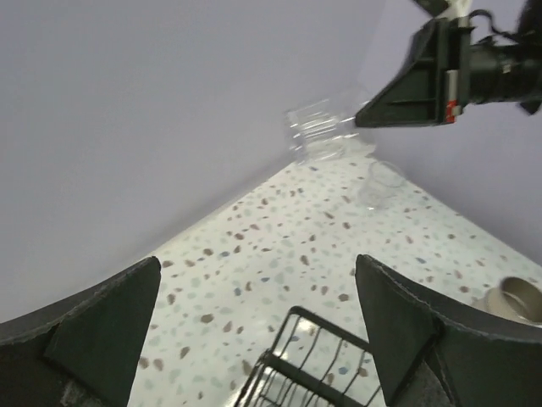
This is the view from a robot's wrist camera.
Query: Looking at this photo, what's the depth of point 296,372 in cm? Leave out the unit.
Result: 46.1
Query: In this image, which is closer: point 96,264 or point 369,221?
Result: point 96,264
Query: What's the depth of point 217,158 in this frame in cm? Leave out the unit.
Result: 61.0
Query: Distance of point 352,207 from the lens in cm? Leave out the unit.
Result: 77.3
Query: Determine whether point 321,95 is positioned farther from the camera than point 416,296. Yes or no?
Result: yes
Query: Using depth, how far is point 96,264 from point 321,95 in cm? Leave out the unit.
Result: 59.0
